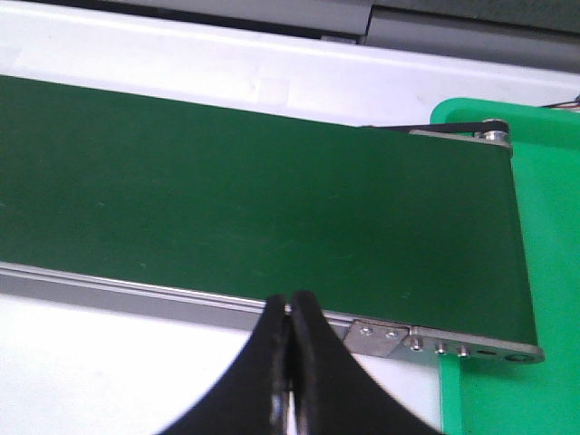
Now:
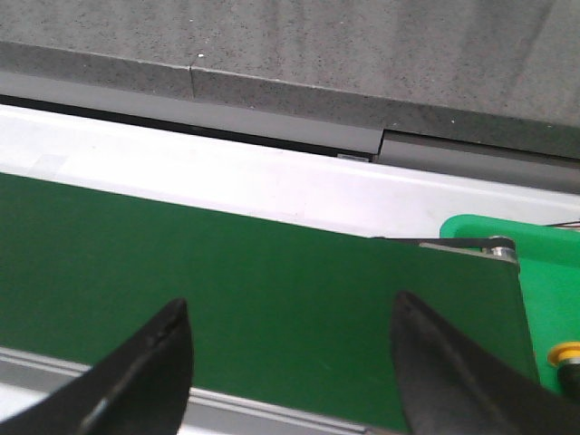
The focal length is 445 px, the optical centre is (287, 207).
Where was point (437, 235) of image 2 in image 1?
[428, 120]
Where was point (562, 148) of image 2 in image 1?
[563, 20]
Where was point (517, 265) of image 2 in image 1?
[509, 149]
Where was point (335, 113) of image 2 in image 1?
out of view
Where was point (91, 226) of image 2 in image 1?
[56, 125]
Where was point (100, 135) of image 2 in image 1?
[54, 22]
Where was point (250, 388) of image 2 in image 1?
[242, 282]
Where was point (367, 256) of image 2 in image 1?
[356, 146]
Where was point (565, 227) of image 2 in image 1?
[560, 107]
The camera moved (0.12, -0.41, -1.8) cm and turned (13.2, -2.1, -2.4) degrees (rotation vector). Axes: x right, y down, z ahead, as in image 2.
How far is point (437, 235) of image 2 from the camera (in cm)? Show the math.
In image 1: (428, 120)
Lens distortion: small
Corrected for the turn = (428, 120) rotated by (-13.2, 2.1, 2.4) degrees = (445, 229)
Shift in x = 445 - 437 = 8 px, too small to triangulate
Depth ~ 46.3 cm
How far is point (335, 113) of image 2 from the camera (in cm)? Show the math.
In image 1: out of view, so can't triangulate
Depth ~ 48.7 cm
